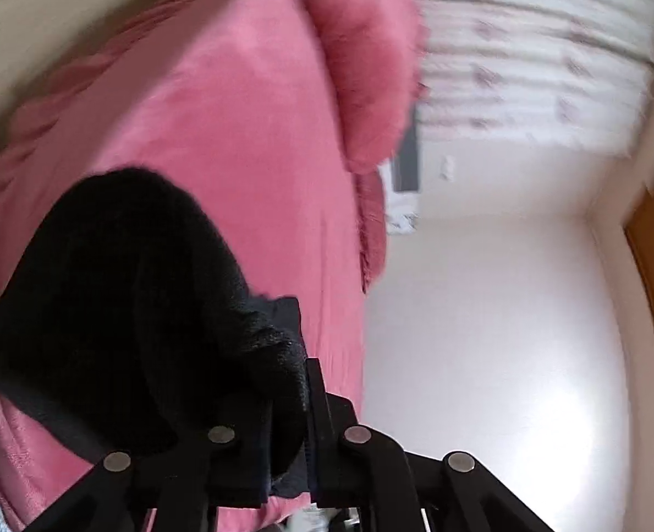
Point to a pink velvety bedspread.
(224,125)
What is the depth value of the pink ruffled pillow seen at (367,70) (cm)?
99.5
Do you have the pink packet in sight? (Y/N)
N
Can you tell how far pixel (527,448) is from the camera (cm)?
194.2
